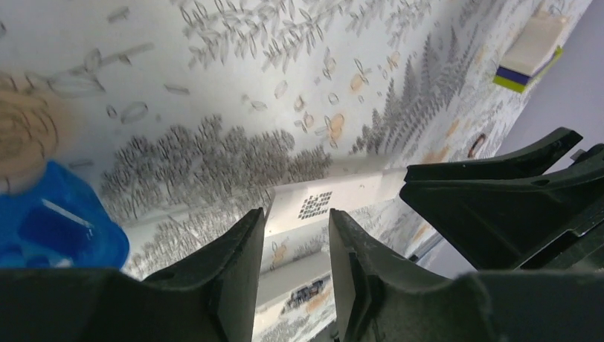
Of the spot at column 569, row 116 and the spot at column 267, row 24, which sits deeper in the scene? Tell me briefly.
The spot at column 569, row 116 is more distant.

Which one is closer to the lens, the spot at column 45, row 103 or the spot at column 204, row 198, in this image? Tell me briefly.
The spot at column 45, row 103 is in front.

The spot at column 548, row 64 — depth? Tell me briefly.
Approximately 34.3 centimeters.

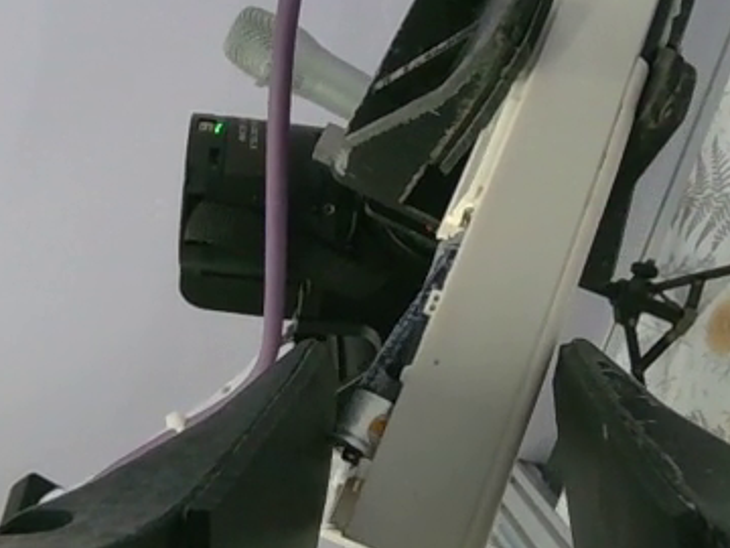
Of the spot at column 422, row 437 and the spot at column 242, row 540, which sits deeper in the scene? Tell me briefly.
The spot at column 422, row 437 is more distant.

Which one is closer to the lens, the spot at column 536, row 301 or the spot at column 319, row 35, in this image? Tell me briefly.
The spot at column 536, row 301 is in front.

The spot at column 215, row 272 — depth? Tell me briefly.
Approximately 32.1 centimeters.

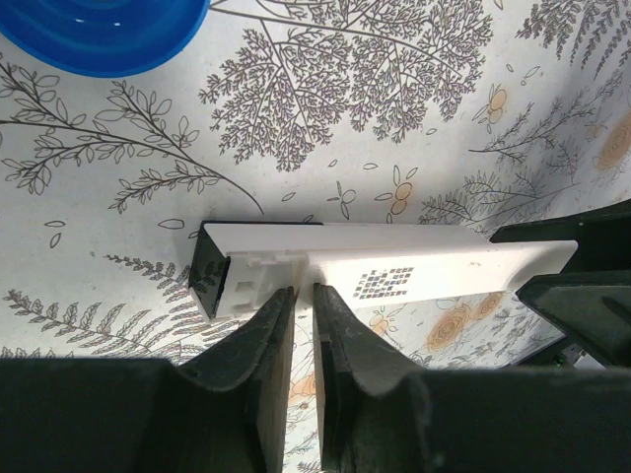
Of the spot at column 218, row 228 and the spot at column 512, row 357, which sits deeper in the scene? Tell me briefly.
The spot at column 512, row 357 is more distant.

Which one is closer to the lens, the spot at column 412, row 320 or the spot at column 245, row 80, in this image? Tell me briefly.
The spot at column 245, row 80 is in front.

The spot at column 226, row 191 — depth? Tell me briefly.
Approximately 14.3 centimeters.

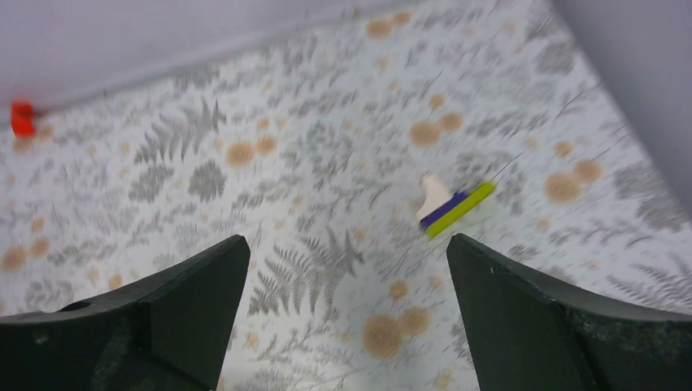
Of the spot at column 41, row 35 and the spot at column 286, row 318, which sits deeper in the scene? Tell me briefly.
The spot at column 41, row 35 is more distant.

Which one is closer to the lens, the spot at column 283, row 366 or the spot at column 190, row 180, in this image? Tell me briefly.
The spot at column 283, row 366 is in front.

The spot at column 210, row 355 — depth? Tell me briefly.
Approximately 11.2 centimeters.

